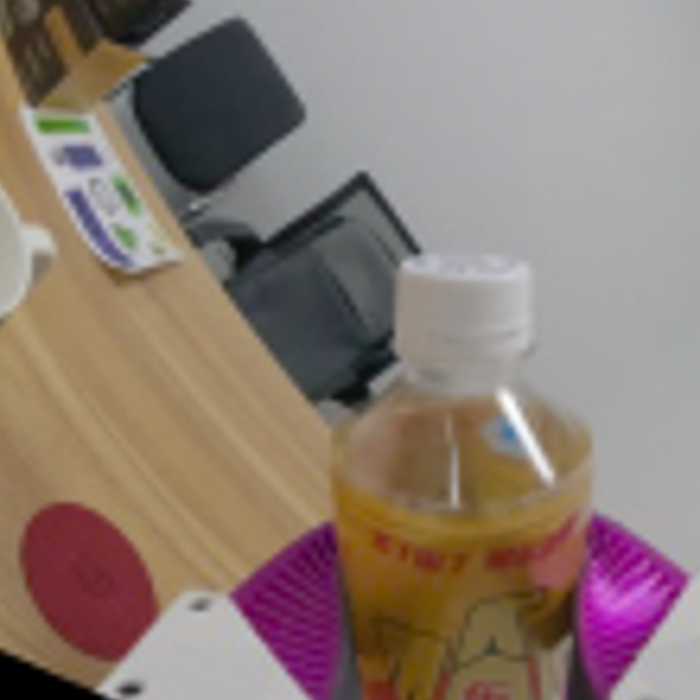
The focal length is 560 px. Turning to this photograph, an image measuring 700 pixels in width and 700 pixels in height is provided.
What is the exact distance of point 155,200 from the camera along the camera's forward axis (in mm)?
583

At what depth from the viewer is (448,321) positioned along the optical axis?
0.10 metres

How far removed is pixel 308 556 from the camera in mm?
121

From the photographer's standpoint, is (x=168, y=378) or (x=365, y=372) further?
(x=365, y=372)

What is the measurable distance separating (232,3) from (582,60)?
105.5 cm

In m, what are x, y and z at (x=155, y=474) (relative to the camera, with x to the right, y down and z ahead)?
(-0.138, 0.087, 0.365)

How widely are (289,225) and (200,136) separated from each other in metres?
0.35

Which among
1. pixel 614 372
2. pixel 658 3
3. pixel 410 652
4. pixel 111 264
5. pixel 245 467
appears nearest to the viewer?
pixel 410 652

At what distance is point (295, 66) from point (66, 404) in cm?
138.6

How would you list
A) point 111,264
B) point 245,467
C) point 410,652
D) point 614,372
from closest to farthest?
point 410,652, point 111,264, point 245,467, point 614,372

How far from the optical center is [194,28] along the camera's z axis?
4.589 ft

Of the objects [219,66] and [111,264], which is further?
[219,66]

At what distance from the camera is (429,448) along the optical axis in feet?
0.32

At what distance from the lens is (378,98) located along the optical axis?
145.9 centimetres

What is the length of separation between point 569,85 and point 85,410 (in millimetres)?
1562

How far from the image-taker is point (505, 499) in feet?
0.29

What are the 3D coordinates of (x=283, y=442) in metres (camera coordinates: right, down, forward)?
(-0.070, 0.094, 0.559)

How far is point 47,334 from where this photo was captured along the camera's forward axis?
1.097 ft

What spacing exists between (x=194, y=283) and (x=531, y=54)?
1302 mm

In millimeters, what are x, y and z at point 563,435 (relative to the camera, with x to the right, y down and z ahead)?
(40, 17, 101)

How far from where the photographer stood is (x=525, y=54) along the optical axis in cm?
137.7

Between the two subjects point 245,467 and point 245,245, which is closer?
point 245,467

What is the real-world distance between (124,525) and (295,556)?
9.28 inches
